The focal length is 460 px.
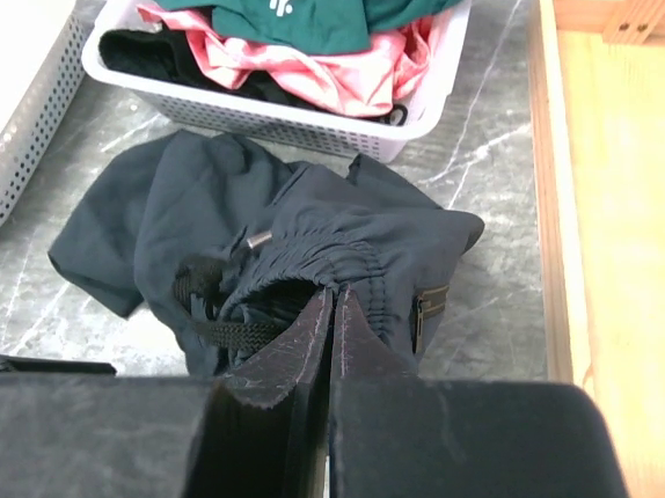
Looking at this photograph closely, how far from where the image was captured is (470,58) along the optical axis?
550mm

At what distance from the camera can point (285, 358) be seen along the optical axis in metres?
0.089

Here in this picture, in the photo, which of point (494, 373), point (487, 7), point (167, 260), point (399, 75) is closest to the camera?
point (167, 260)

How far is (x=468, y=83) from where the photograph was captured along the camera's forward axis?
535 mm

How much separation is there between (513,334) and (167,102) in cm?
41.1

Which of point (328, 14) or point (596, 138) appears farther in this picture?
point (596, 138)

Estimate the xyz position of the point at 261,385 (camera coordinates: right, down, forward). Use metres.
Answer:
(-0.012, 0.022, 0.075)

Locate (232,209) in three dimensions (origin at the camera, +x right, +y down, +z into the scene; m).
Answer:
(-0.090, -0.036, 0.416)

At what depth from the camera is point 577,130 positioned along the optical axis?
0.495 m

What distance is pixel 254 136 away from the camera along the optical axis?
0.514 metres

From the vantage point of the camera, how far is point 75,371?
0.324 m

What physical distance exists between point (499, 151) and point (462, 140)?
0.139 ft

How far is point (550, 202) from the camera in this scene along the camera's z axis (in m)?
0.433

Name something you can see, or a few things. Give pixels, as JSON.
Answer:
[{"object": "shorts", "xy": [355, 218]}]

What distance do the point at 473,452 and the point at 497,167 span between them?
0.499 metres

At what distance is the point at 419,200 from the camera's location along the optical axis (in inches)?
16.85

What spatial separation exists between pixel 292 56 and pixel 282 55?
0.034 feet

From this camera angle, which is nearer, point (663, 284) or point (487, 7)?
point (663, 284)
